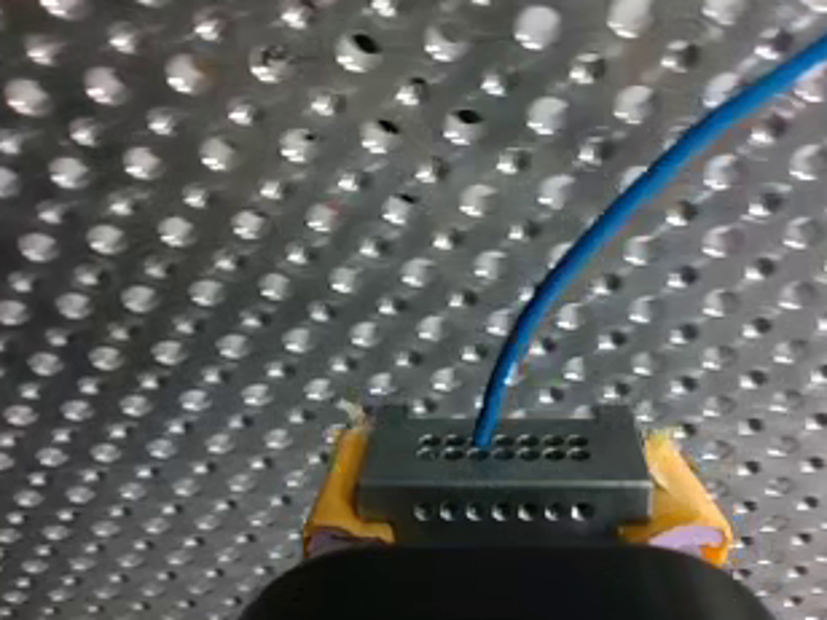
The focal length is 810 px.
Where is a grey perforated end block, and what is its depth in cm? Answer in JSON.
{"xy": [554, 487], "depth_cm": 10.8}
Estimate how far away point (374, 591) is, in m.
0.077
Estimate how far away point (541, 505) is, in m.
0.110
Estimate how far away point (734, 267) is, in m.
0.213
